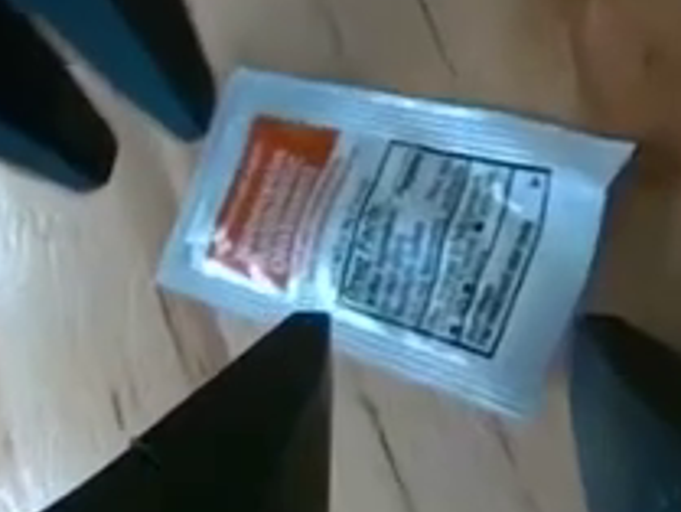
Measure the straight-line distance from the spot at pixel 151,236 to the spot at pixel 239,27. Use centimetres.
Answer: Somewhere around 2.8 centimetres.
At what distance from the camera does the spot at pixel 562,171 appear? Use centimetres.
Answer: I'd estimate 9.6 centimetres.
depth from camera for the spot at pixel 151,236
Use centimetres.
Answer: That's 13.0 centimetres.
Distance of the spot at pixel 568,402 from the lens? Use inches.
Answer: The depth is 3.8 inches.
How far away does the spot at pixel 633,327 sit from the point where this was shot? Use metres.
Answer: 0.094 metres or so.
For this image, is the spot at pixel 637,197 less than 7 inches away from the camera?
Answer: yep
